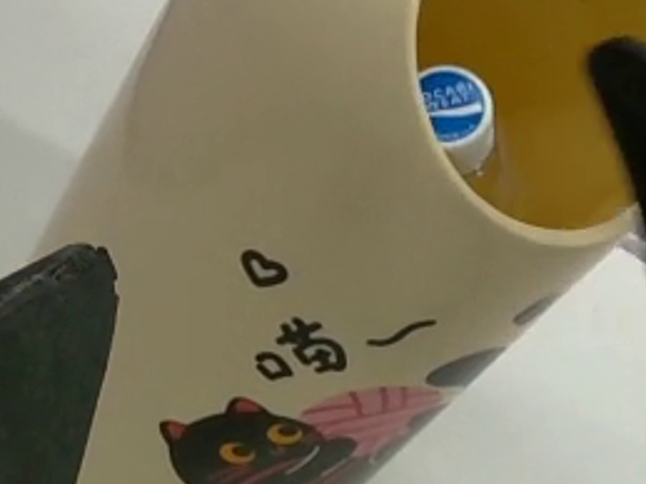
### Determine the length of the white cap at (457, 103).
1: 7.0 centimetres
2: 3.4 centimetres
2

